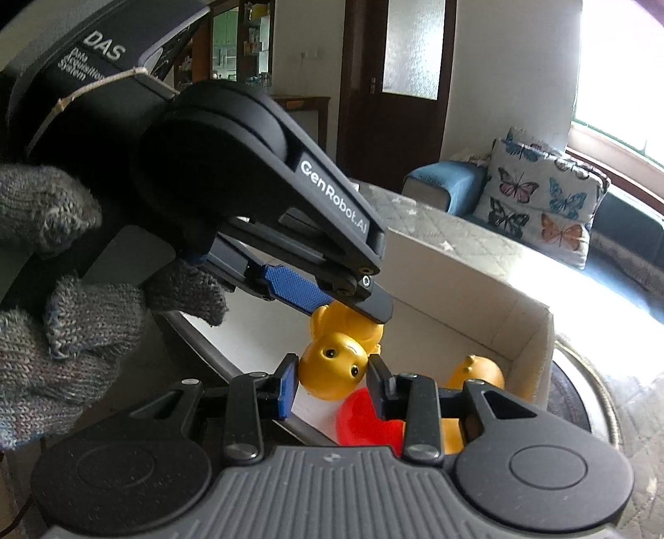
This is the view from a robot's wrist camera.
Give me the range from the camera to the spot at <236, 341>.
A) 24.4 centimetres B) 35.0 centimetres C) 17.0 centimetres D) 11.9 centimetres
A)

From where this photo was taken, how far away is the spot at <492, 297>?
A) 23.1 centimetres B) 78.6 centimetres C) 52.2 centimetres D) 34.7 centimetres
A)

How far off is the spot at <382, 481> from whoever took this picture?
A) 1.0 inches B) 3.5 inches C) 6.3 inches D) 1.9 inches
D)

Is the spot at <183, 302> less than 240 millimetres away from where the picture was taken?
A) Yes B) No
A)

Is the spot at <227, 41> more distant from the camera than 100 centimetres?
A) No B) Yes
B)

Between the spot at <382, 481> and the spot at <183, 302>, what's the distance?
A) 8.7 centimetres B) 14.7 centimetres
A)

